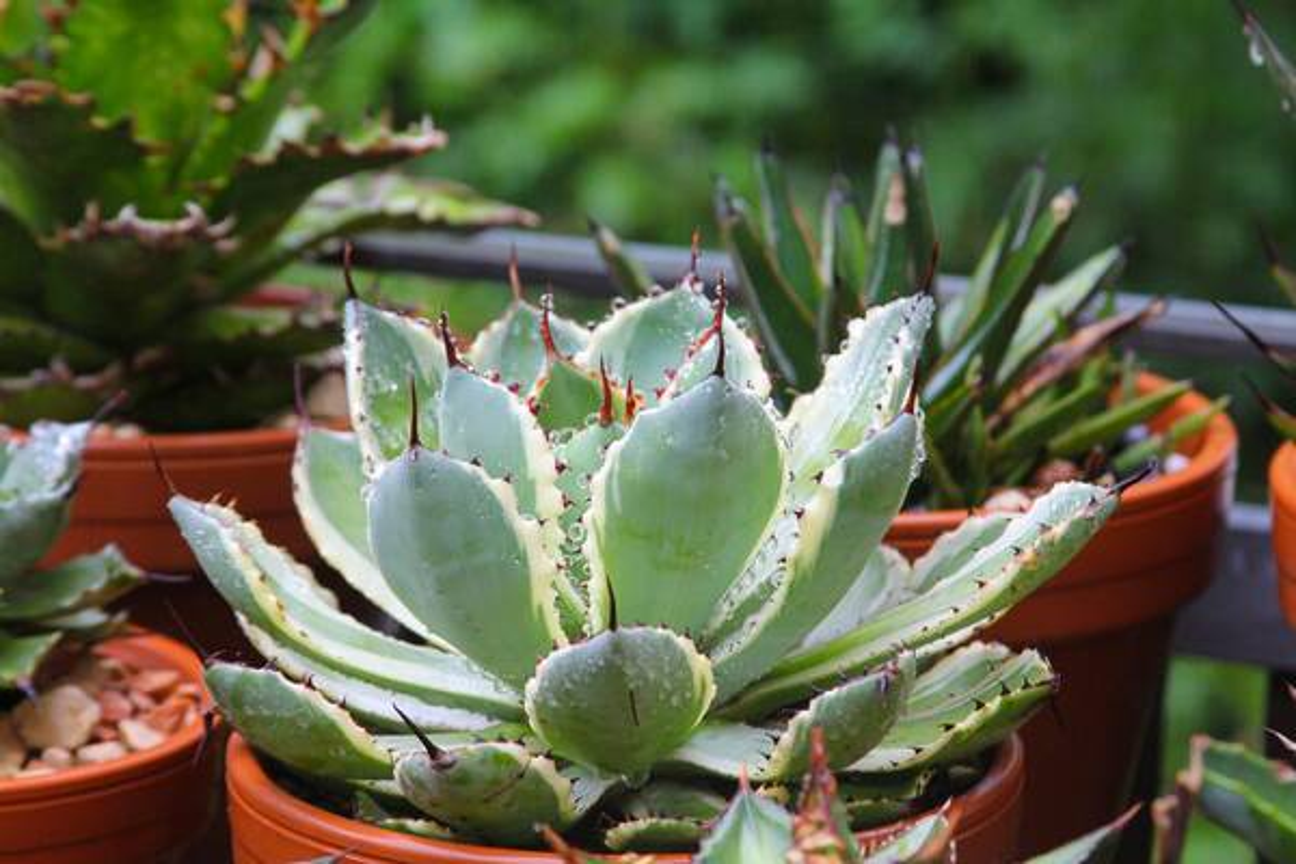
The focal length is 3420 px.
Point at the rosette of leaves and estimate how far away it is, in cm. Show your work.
Position in the image: (625, 579)
Opposite edges: (217, 586), (1098, 528)
Span in the image = √((1098 - 217)² + (586 - 528)²) = 883 px
Actual span ≈ 19.4 cm
Distance from the camera = focal length · actual span / span in the image = 3420 · 19.4 / 883 = 75.1 cm
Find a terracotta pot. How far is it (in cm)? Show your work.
Position in the image: (1109, 627)
Opposite edges: (1027, 852), (1195, 394)
Span in the image = √((1195 - 1027)² + (852 - 394)²) = 488 px
Actual span ≈ 13.4 cm
Distance from the camera = focal length · actual span / span in the image = 3420 · 13.4 / 488 = 93.9 cm
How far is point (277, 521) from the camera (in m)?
0.988
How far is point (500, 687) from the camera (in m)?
0.772
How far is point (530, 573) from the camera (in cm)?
73.1
